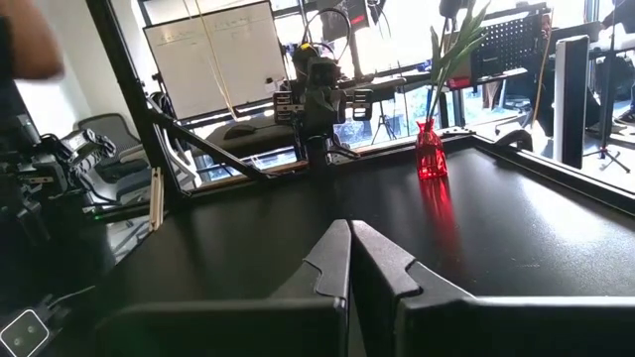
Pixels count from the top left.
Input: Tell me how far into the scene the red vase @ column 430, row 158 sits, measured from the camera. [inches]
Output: ~24.2 inches
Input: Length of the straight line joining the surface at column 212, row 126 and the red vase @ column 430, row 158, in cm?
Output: ~305.4 centimetres
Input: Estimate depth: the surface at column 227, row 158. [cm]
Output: ~74.6 centimetres
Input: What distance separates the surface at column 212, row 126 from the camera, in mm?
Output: ~3311 millimetres
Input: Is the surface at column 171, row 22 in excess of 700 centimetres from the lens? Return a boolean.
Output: false
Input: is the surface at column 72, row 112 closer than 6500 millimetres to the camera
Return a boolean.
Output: true
